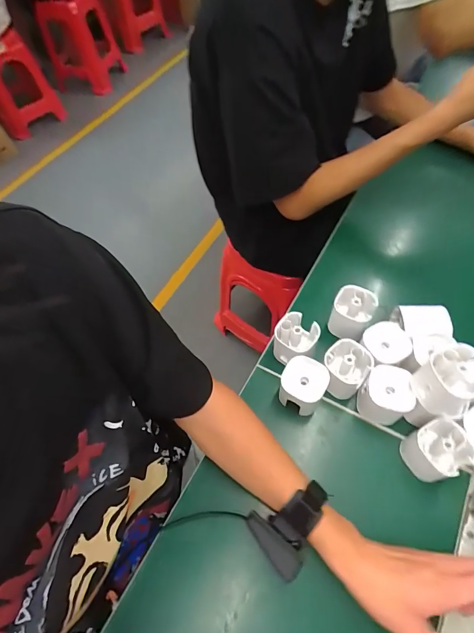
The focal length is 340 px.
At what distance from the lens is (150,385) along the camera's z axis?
1.082ft

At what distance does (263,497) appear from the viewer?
0.388 metres

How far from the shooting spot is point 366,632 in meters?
0.354

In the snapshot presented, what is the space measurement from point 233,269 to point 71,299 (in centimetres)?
80.9

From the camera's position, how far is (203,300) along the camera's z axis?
5.013ft

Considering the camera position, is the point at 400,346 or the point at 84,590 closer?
the point at 84,590

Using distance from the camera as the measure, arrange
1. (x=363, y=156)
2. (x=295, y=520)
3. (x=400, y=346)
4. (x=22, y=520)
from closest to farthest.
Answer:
(x=22, y=520) → (x=295, y=520) → (x=400, y=346) → (x=363, y=156)

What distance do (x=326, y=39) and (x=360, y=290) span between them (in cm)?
40.3

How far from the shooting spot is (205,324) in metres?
1.540

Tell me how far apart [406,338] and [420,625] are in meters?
0.292

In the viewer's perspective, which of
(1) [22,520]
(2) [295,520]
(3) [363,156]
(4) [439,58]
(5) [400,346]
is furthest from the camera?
(4) [439,58]

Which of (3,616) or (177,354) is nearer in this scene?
(3,616)

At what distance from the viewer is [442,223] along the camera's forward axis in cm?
61.9

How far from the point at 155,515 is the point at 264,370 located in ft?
0.771

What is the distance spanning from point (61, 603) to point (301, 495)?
0.754 ft

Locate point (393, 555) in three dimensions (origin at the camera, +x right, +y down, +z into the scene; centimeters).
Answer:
(15.6, 23.8, 34.3)

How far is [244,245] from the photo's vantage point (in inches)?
35.03

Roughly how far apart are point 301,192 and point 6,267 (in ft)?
1.672

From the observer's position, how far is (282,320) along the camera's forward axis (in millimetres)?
481

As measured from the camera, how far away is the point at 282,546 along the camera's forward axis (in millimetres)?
363

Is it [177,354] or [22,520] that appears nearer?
[22,520]

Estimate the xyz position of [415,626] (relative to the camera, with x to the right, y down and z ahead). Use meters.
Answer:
(0.159, 0.275, 0.306)

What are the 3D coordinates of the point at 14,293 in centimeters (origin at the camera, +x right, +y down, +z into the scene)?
(-14.2, -1.5, 21.9)
